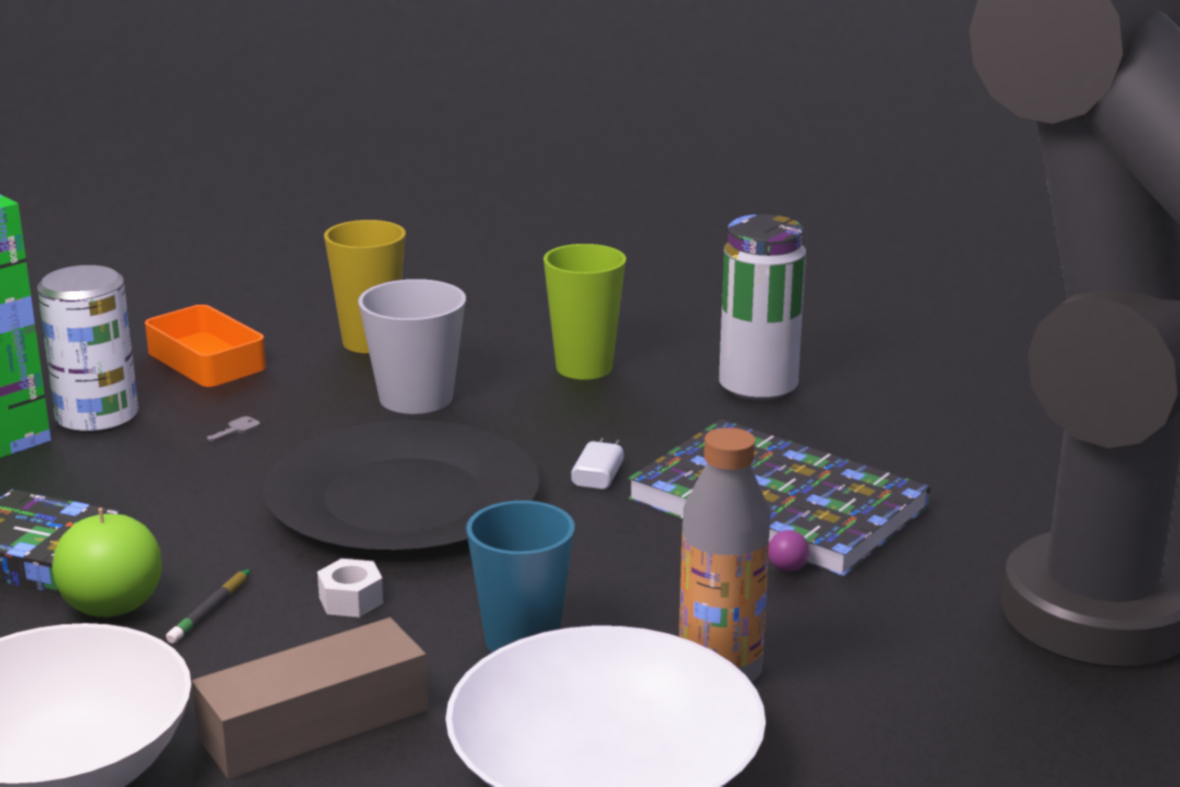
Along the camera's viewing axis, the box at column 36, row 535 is 1.24m out.
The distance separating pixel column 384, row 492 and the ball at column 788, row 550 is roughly 0.31m.
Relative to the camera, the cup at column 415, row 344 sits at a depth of 1.44m.
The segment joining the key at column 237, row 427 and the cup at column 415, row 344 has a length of 0.16m.
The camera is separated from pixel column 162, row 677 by 1.07m.
